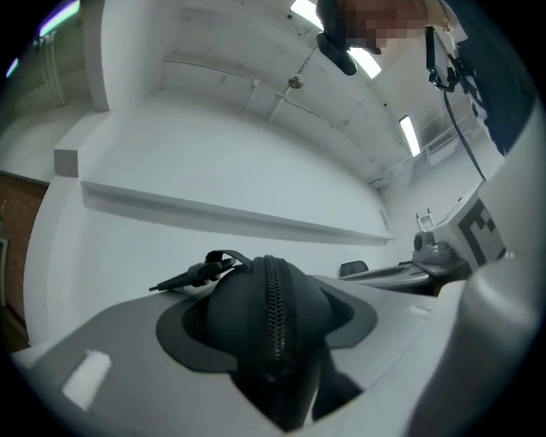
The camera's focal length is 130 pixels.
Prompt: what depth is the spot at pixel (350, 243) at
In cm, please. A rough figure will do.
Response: Approx. 157 cm

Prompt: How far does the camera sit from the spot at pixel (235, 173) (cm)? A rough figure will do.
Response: Approx. 101 cm

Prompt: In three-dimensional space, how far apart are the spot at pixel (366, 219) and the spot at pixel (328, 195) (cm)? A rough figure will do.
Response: Approx. 94 cm

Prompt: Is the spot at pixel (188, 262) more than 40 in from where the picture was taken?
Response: No

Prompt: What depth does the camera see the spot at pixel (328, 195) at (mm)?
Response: Approx. 1544 mm

